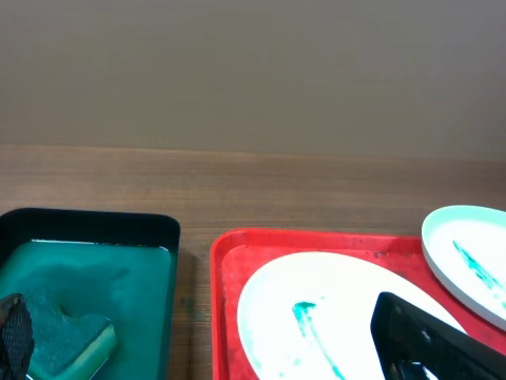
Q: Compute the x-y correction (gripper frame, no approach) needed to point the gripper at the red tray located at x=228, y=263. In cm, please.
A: 2.6 cm to the right, then 15.3 cm down
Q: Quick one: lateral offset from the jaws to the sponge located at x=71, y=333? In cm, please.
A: 9.3 cm to the left
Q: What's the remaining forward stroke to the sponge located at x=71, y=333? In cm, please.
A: 10.2 cm
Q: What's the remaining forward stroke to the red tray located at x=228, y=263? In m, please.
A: 0.218 m
